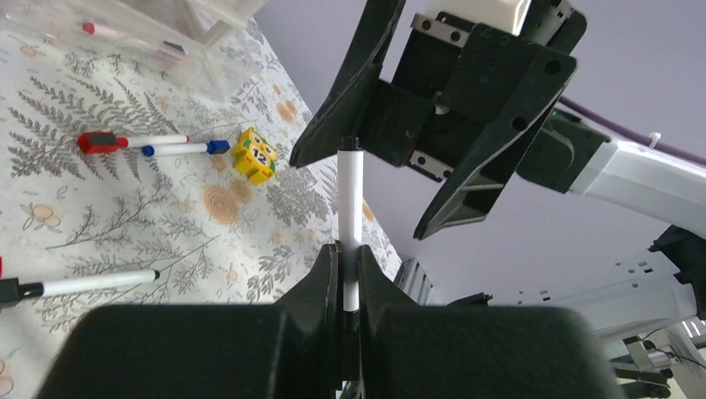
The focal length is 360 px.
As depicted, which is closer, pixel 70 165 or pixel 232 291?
pixel 70 165

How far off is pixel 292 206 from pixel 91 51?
0.866ft

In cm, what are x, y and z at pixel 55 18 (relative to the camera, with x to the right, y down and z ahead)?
(-25.7, -15.9, 30.5)

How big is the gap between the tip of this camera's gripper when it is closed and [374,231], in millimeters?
531

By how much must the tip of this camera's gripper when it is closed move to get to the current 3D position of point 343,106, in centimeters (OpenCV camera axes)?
(-0.4, -7.4, 5.7)

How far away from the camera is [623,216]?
67.1 cm

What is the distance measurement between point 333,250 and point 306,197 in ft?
1.304

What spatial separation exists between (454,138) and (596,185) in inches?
6.36

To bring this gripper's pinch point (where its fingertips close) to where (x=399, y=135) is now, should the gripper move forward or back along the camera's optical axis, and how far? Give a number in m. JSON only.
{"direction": "forward", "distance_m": 0.092}

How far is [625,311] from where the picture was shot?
1.248 ft

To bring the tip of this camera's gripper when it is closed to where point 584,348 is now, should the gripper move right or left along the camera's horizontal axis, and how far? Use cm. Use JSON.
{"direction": "right", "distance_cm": 2.3}

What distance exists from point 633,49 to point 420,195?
441 millimetres

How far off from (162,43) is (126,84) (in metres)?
0.065

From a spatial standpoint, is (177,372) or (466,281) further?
(466,281)

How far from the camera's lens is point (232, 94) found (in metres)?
0.492

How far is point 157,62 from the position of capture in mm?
370

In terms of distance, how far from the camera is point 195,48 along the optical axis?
0.407 metres

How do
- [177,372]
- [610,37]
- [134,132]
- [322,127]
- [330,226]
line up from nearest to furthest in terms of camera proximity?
[177,372] < [322,127] < [134,132] < [330,226] < [610,37]

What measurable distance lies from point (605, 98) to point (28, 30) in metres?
0.775

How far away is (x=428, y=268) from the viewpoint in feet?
2.634

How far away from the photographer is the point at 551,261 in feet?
2.396

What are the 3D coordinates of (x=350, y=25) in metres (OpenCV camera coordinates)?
(-0.009, -0.356, 0.712)

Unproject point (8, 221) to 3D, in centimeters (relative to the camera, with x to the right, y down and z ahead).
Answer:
(-20.3, 1.1, 20.8)

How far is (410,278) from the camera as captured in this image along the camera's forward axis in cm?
71.4

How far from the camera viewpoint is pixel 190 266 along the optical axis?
298mm

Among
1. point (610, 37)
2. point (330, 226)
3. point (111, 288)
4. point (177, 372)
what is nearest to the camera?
point (177, 372)

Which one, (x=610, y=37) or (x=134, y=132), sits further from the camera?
(x=610, y=37)
